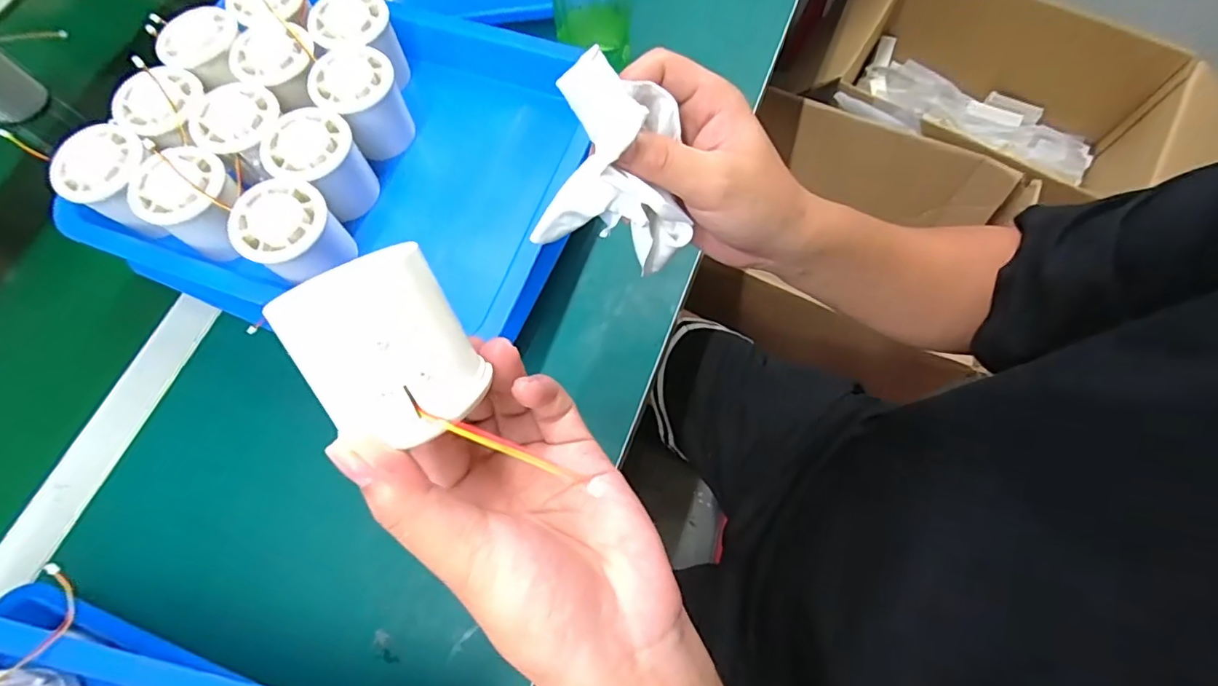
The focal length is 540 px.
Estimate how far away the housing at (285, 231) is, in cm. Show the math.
Edge pixels: (252, 186), (316, 275)
True size ≈ 7.0 cm
Size in the image = √((316 − 252)² + (275 − 186)²) = 110 px
Distance = focal length × true size ÷ size in the image = 540 × 7.0 ÷ 110 = 34.4 cm
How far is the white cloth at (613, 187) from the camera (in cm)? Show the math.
Edge pixels: (595, 45), (649, 274)
True size ≈ 11.7 cm
Size in the image = √((649 − 595)² + (274 − 45)²) = 235 px
Distance = focal length × true size ÷ size in the image = 540 × 11.7 ÷ 235 = 26.9 cm
